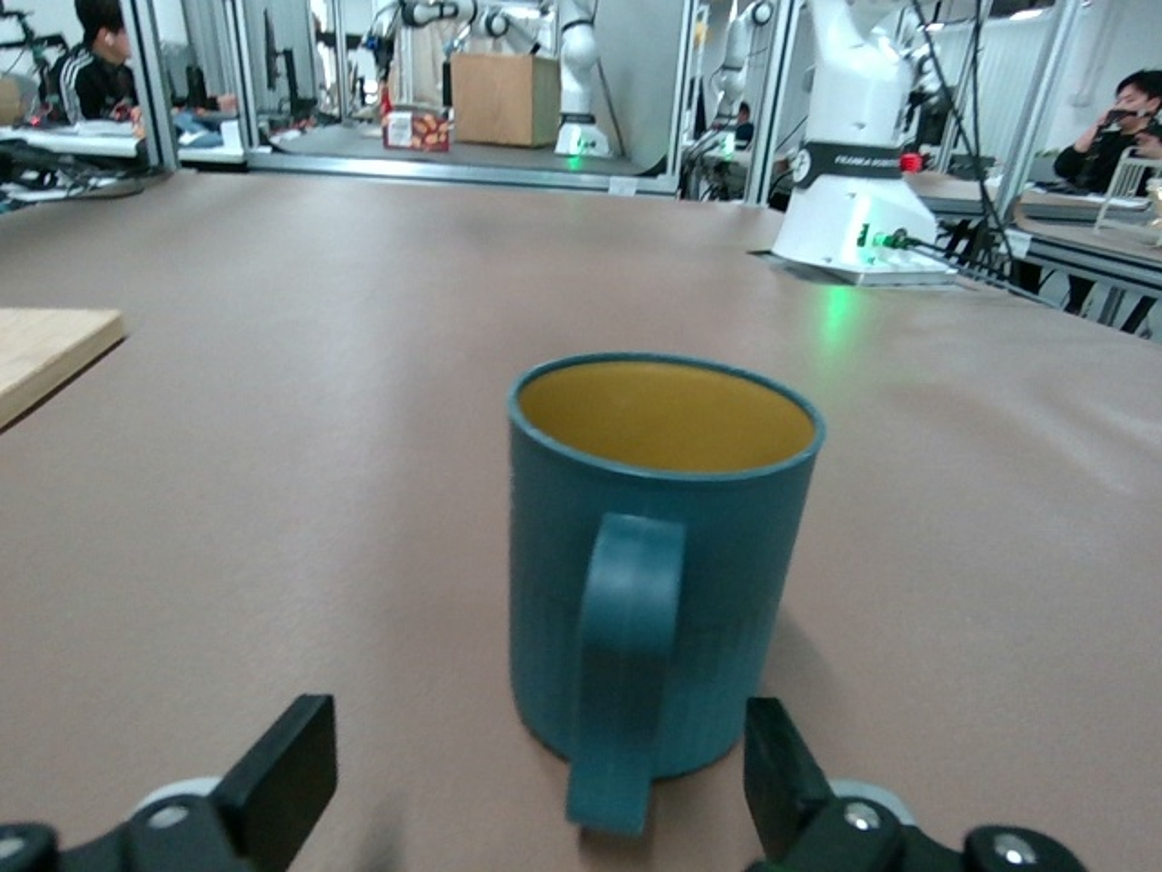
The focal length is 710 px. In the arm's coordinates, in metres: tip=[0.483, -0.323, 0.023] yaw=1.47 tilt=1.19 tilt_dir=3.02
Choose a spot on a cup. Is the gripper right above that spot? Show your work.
Cup: pixel (658, 547)
Where the gripper would land: (540, 798)
Offset right in the image ≈ 0.022 m
Offset up in the image ≈ -0.002 m
Image right, in the arm's axes = (cos(yaw), sin(yaw)) = (cos(1.47), sin(1.47)) = (0.101, 0.995)
Image up, in the arm's axes = (-sin(yaw), cos(yaw)) = (-0.995, 0.101)
Move = offset right × image right + offset up × image up = 0.022 × (0.101, 0.995) + (-0.002) × (-0.995, 0.101) = (0.004, 0.022) m
New position = tip + move = (0.483, -0.323) + (0.004, 0.022) = (0.487, -0.301) m
Distance to move = √(0.004² + 0.022²) = 0.022 m
Lined up (within 0.02 m)? 0.022 ≥ 0.02, so no
